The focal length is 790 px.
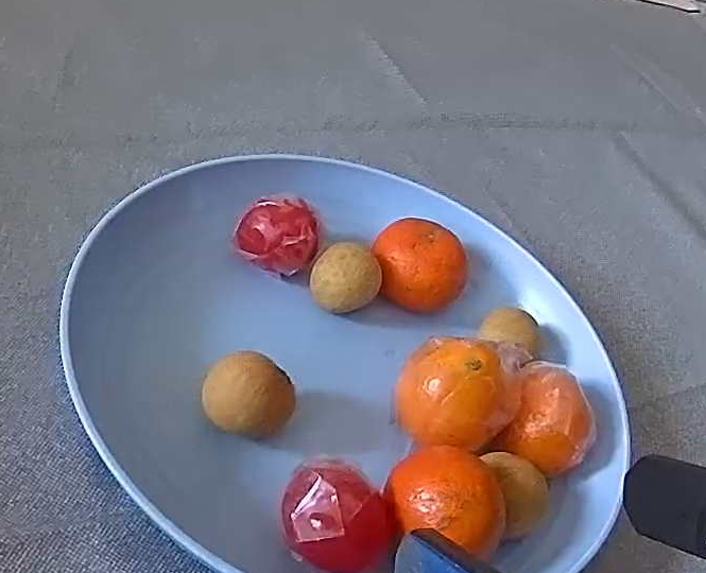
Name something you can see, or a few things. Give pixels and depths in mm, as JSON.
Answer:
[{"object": "light blue plate", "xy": [157, 296], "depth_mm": 269}]

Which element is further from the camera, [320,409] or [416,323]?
[416,323]

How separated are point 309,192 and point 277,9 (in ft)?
0.702

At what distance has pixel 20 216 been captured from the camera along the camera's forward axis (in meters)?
0.291

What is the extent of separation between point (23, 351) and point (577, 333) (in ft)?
0.666

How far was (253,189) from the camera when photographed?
0.309 metres

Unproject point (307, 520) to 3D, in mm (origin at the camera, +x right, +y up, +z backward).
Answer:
(-11, -62, -206)

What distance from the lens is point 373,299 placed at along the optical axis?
1.004 ft

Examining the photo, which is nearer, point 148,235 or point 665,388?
point 148,235

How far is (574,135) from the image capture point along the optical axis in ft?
1.565

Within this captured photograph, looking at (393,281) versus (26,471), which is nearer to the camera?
(26,471)

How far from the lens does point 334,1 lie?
0.513 metres

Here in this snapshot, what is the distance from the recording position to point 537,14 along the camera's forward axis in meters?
0.613

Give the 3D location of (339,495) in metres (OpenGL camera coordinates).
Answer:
(-0.003, -0.055, -0.208)

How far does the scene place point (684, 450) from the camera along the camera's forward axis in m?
0.308

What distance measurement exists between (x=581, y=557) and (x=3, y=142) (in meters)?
0.282

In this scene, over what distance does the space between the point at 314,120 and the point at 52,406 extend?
0.220 meters

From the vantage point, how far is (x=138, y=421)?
0.231 m
